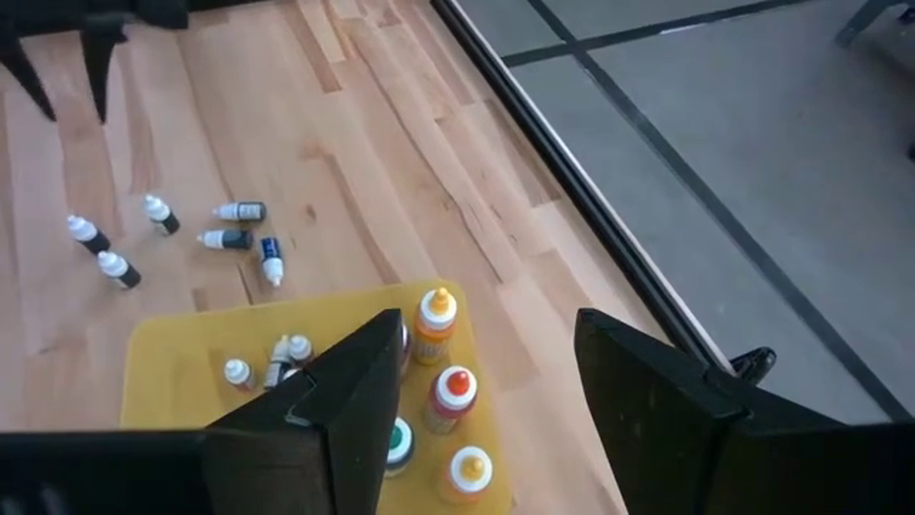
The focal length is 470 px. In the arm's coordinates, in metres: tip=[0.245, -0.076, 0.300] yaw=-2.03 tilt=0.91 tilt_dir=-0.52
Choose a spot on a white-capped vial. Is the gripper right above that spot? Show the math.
White-capped vial: at (239, 212)
Spot straight below the gripper: (437, 478)
Gap right in the picture ≈ -0.204 m
Gap up in the picture ≈ 0.232 m
Picture right, in the arm's axes = (cos(yaw), sin(yaw)) = (cos(-2.03), sin(-2.03)) = (-0.443, -0.896)
Picture up, in the arm's axes = (-sin(yaw), cos(yaw)) = (0.896, -0.443)
Move = gap right × picture right + gap up × picture up = -0.204 × (-0.443, -0.896) + 0.232 × (0.896, -0.443) = (0.298, 0.080) m
New position = tip + move = (0.245, -0.076) + (0.298, 0.080) = (0.543, 0.004) m
Length of the move = √(0.298² + 0.080²) = 0.309 m
Lined up (within 0.02 m)? 0.309 ≥ 0.02, so no
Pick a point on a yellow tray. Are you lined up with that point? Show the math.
Yellow tray: at (179, 395)
Spot straight below the gripper: (437, 478)
Gap right in the picture ≈ -0.217 m
Gap up in the picture ≈ 0.057 m
Picture right, in the arm's axes = (cos(yaw), sin(yaw)) = (cos(-2.03), sin(-2.03)) = (-0.443, -0.896)
Picture up, in the arm's axes = (-sin(yaw), cos(yaw)) = (0.896, -0.443)
Move = gap right × picture right + gap up × picture up = -0.217 × (-0.443, -0.896) + 0.057 × (0.896, -0.443) = (0.147, 0.169) m
New position = tip + move = (0.245, -0.076) + (0.147, 0.169) = (0.392, 0.093) m
Length of the move = √(0.147² + 0.169²) = 0.224 m
Lined up (within 0.02 m)? 0.224 ≥ 0.02, so no
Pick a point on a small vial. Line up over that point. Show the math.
Small vial: at (116, 266)
Spot straight below the gripper: (437, 478)
Gap right in the picture ≈ -0.283 m
Gap up in the picture ≈ 0.155 m
Picture right, in the arm's axes = (cos(yaw), sin(yaw)) = (cos(-2.03), sin(-2.03)) = (-0.443, -0.896)
Picture up, in the arm's axes = (-sin(yaw), cos(yaw)) = (0.896, -0.443)
Move = gap right × picture right + gap up × picture up = -0.283 × (-0.443, -0.896) + 0.155 × (0.896, -0.443) = (0.264, 0.185) m
New position = tip + move = (0.245, -0.076) + (0.264, 0.185) = (0.509, 0.109) m
Length of the move = √(0.264² + 0.185²) = 0.322 m
Already lined up (within 0.02 m)? 0.322 ≥ 0.02, so no
